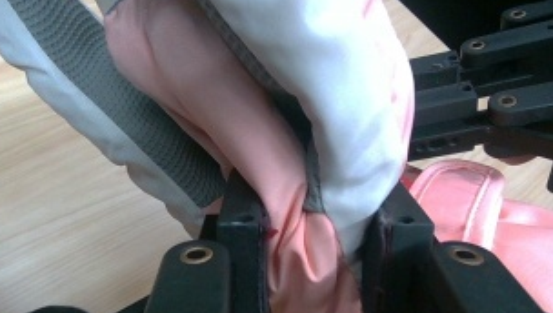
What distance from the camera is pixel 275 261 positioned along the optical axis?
0.090 meters

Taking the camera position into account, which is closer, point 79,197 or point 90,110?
point 90,110

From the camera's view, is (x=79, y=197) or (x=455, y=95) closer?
(x=455, y=95)

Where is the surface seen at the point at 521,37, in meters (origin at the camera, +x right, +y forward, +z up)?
(0.081, 0.134, 0.039)

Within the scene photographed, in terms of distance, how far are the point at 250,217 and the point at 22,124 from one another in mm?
251

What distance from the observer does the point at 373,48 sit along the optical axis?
0.243ft

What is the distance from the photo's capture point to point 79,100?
0.298 ft

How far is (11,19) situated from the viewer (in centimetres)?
8.3

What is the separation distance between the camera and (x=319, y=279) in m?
0.089

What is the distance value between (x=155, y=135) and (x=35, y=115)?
224 millimetres

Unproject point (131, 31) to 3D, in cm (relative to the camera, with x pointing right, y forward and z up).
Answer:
(-3.1, 8.4, 2.6)

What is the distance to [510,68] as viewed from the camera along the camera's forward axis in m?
0.138

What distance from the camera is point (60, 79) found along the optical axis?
0.089m

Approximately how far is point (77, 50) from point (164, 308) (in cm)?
6.5

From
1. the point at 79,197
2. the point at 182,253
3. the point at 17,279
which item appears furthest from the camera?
the point at 79,197

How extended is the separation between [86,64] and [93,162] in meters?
0.195

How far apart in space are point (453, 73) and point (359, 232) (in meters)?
0.088

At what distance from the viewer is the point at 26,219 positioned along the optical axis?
0.234m

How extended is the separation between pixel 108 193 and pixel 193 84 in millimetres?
204

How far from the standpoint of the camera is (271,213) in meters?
0.086

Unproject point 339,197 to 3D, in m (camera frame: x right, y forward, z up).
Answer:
(0.013, 0.084, -0.009)

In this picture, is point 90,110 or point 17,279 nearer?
point 90,110

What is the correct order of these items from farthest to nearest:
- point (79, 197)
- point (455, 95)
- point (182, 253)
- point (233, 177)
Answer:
point (79, 197), point (455, 95), point (233, 177), point (182, 253)
